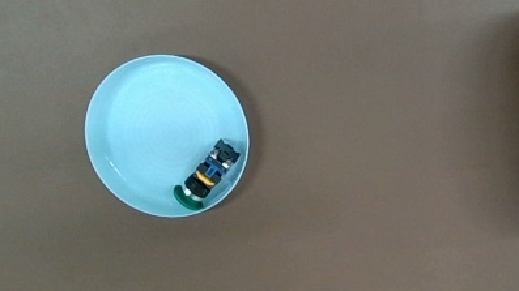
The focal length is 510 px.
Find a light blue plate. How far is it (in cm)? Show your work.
Position in the image: (160, 110)
Edges: (85, 136), (249, 136)
Apparent size = 249 − 85 = 164 px
True size ≈ 18.6 cm
Distance = focal length × true size ÷ apparent size = 510 × 18.6 ÷ 164 = 57.8 cm
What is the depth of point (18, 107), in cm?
58.4
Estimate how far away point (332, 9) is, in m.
0.545
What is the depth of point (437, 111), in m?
0.559
